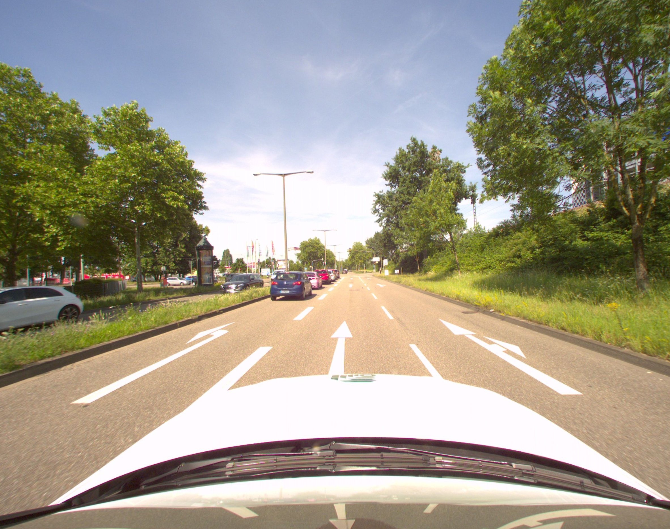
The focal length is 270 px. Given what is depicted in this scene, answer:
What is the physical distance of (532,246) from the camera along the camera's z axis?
1759cm

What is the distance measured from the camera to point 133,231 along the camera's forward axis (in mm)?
19888

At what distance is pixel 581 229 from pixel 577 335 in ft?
50.3

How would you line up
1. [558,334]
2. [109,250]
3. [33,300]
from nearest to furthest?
[558,334], [33,300], [109,250]

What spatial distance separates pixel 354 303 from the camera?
12.4 meters

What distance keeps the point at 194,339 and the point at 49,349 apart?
7.16 feet

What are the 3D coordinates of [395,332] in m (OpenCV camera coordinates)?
(1.46, 1.59, 6.42)

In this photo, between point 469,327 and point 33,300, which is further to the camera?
point 33,300

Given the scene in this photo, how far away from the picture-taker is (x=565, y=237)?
15.7 m

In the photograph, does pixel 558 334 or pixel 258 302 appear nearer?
pixel 558 334

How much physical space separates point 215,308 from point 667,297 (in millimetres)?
13168

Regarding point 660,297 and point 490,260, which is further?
point 490,260

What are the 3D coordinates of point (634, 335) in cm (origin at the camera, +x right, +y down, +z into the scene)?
(496, 116, 425)

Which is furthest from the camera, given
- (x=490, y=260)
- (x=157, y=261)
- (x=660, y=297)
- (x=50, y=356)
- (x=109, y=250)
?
(x=157, y=261)

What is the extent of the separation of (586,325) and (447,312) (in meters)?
4.20

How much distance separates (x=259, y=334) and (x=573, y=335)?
6.67m

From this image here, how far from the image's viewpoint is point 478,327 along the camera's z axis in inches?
265

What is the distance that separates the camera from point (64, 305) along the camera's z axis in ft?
33.4

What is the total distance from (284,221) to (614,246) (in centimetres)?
2136

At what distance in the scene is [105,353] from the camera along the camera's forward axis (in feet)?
17.5

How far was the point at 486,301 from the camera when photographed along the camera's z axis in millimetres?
8902

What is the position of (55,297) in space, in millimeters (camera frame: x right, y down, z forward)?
(-9590, 1122, 10026)

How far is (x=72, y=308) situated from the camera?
10482 millimetres
